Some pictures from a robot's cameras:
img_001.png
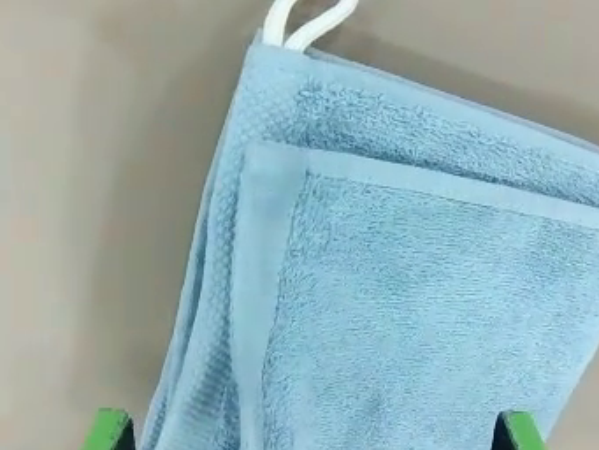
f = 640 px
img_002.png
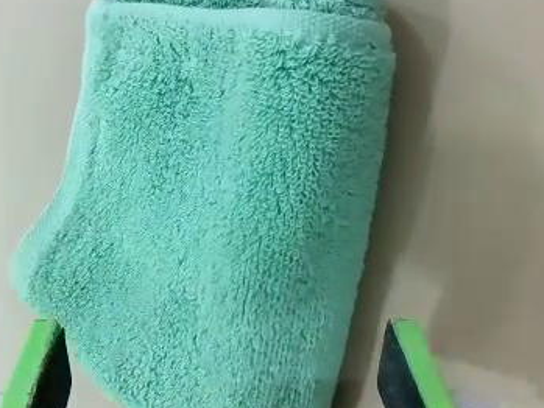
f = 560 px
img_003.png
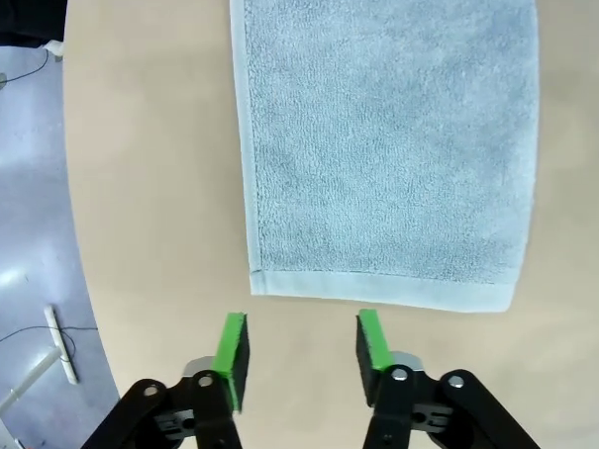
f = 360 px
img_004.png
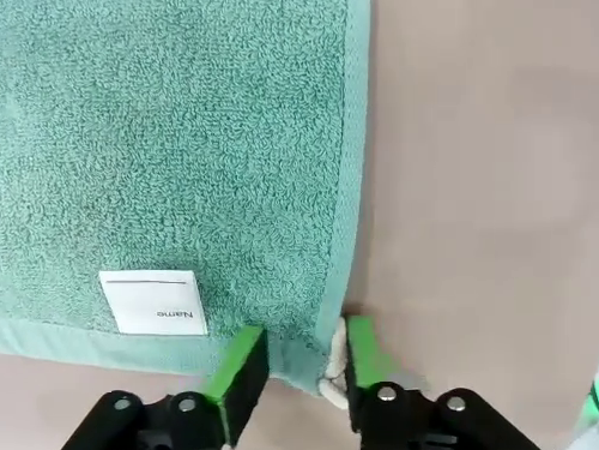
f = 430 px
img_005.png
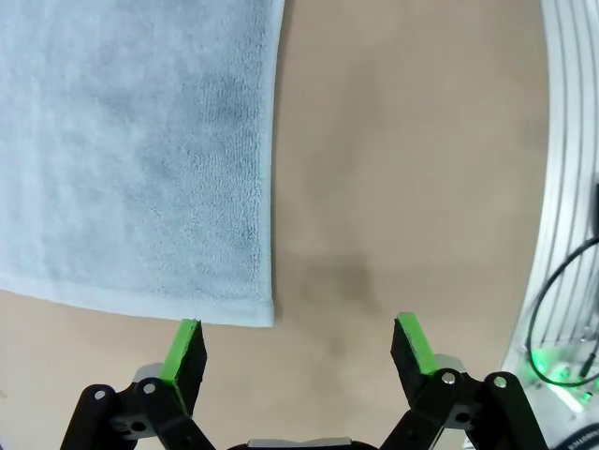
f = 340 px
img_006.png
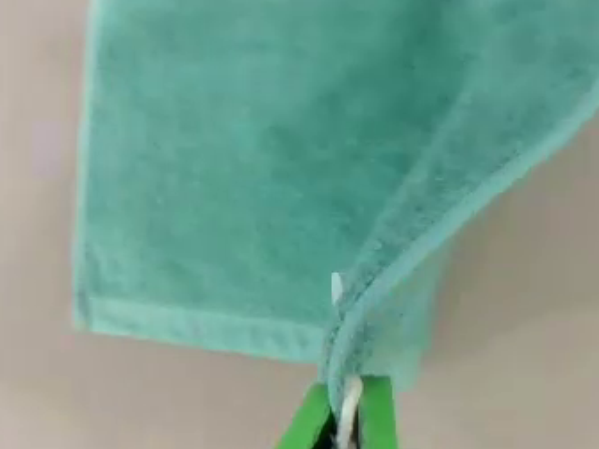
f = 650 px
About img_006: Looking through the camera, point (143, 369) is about 33.1 cm away.
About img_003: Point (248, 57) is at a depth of 18.7 cm.
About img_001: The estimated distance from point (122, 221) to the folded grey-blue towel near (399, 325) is 9.6 cm.
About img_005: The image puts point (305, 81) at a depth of 17.3 cm.
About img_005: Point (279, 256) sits 19.6 cm from the camera.
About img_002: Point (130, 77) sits 21.5 cm from the camera.
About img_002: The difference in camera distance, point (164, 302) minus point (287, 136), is 5.9 cm.
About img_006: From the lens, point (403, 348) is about 30.5 cm away.
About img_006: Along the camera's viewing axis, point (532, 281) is 29.3 cm out.
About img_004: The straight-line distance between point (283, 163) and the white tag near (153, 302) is 6.7 cm.
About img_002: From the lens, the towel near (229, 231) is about 16.5 cm away.
